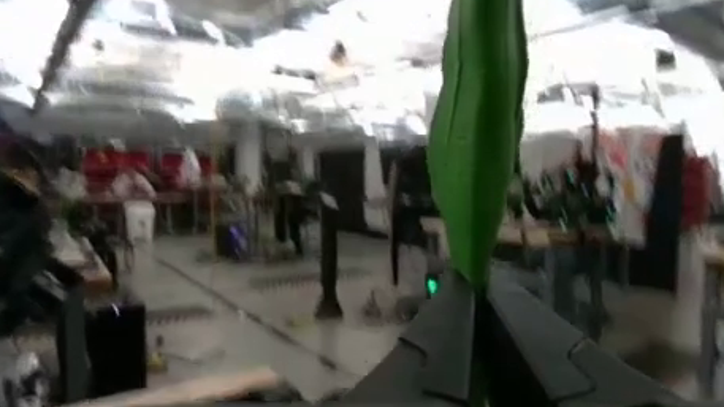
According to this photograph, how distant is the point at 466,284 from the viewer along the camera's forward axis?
0.325 ft

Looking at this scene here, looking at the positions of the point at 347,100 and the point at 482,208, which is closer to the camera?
the point at 482,208

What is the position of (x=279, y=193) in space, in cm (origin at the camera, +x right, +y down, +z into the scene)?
(-77.4, -9.0, 504.2)

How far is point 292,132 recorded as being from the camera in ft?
16.43

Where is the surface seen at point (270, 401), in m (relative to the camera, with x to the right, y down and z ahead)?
(-0.125, 0.272, 0.717)

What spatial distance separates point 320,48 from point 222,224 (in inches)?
75.22

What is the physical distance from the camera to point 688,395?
2.48 metres

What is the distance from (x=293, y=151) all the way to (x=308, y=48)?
97.3 cm

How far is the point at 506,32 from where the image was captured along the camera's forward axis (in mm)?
98

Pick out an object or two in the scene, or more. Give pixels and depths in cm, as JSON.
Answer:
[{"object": "green leaf", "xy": [477, 106], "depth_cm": 9.9}]

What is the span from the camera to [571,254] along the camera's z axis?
3.20 meters

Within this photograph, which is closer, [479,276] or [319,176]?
[479,276]

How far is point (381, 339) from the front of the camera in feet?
11.11

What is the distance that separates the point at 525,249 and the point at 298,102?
2.70 meters

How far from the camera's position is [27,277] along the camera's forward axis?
1.486 ft

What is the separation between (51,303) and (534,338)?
0.51m

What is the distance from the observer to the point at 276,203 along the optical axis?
5046 millimetres

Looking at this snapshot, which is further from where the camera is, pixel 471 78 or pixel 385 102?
pixel 385 102
